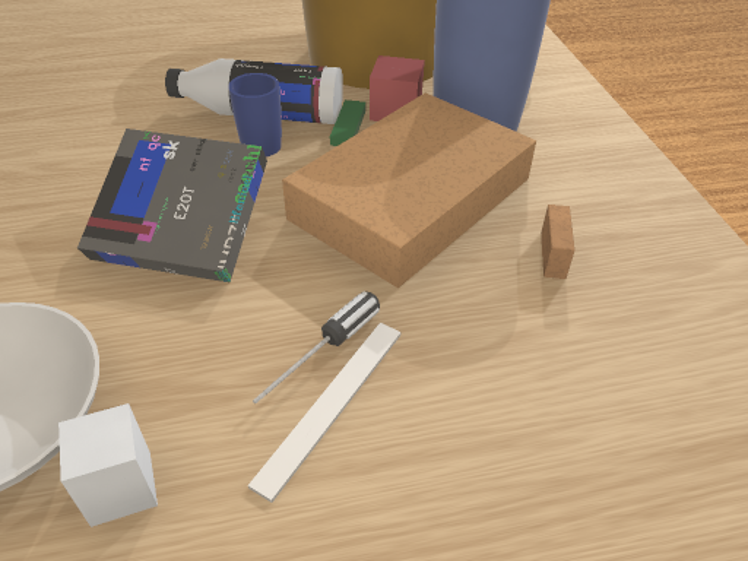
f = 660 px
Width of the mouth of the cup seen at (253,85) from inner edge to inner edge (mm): 41
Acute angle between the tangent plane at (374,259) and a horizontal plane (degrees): 90
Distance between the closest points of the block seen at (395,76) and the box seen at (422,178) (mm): 13
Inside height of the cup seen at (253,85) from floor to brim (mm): 66
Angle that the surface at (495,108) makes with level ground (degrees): 86
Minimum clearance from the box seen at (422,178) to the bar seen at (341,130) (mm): 34
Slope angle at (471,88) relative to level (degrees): 87
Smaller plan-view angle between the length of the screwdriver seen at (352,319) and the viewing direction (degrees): 39
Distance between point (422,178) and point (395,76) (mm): 172
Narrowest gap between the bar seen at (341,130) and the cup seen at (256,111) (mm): 49
